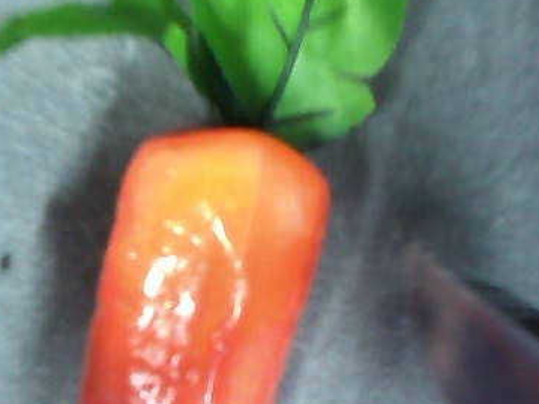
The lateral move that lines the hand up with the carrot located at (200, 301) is 0.002 m right.
